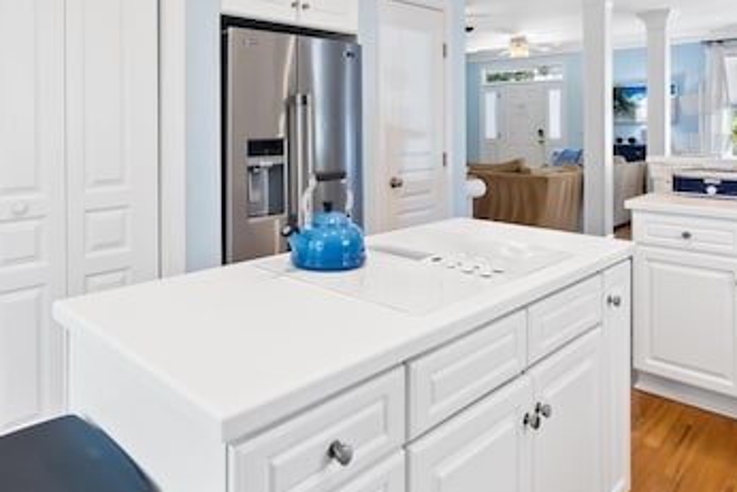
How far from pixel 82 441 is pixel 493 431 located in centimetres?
79

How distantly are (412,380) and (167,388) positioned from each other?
417 millimetres

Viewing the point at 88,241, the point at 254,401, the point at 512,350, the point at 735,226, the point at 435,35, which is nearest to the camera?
the point at 254,401

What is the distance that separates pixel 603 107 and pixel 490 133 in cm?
533

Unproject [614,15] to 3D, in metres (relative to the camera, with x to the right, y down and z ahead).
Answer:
(2.67, -2.54, 6.54)

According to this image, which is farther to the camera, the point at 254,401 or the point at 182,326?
the point at 182,326

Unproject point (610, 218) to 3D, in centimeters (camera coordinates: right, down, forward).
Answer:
(190, -25, 494)

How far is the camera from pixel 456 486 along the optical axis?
3.95 ft

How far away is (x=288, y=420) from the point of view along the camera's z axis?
0.87 meters

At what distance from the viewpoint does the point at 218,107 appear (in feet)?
7.49

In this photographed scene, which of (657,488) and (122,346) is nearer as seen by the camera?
(122,346)

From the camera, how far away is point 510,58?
9630mm

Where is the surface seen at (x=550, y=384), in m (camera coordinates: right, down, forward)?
(0.42, 0.31, 1.49)

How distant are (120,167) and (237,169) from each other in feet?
1.54

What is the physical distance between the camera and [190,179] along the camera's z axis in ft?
7.34

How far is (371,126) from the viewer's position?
298 cm

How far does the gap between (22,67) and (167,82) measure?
1.59ft

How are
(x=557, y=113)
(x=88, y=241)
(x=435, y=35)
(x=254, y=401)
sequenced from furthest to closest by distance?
(x=557, y=113)
(x=435, y=35)
(x=88, y=241)
(x=254, y=401)

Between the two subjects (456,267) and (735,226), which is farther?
(735,226)

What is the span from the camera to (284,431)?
867mm

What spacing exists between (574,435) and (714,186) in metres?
1.87

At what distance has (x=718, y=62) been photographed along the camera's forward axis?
7817 millimetres

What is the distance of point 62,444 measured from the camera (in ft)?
3.52
